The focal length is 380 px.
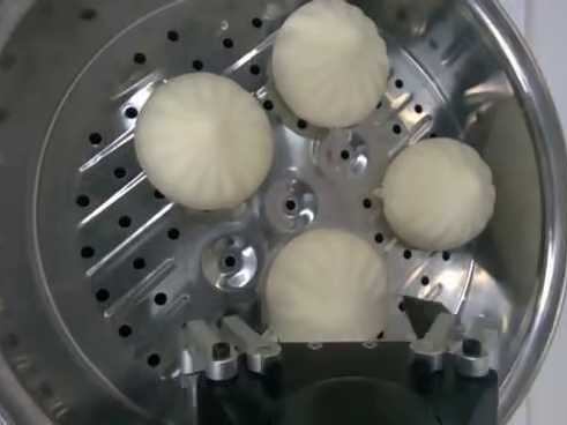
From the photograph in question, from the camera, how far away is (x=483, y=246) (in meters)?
0.248

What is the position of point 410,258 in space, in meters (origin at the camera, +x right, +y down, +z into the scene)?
(0.087, 0.031, 0.254)

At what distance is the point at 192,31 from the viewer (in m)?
0.240

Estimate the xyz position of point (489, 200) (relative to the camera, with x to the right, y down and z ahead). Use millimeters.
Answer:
(126, -7, 222)

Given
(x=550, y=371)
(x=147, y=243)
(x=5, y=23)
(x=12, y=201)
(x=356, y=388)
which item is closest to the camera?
(x=356, y=388)

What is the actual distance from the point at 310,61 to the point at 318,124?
38 millimetres

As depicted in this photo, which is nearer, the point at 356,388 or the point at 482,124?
the point at 356,388

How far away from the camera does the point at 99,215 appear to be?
8.70 inches

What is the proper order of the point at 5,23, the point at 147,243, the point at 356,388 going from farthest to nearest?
the point at 147,243 → the point at 5,23 → the point at 356,388

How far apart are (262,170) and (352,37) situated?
0.089 metres

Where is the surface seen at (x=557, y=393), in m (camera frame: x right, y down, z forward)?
(0.329, 0.217, 0.423)

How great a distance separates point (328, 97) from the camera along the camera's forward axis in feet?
0.729

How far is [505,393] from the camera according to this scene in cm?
20.3

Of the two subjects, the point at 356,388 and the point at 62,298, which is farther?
the point at 62,298

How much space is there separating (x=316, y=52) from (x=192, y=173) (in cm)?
9.7

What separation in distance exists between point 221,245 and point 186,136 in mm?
71

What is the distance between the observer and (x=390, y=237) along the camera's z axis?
253 mm

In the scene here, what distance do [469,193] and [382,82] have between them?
0.086 metres

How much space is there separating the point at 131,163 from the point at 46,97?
5.1 cm

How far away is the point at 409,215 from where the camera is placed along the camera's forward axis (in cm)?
23.6

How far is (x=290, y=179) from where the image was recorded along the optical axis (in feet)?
0.800

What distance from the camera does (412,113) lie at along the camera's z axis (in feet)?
0.858

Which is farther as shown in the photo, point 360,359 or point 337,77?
point 337,77
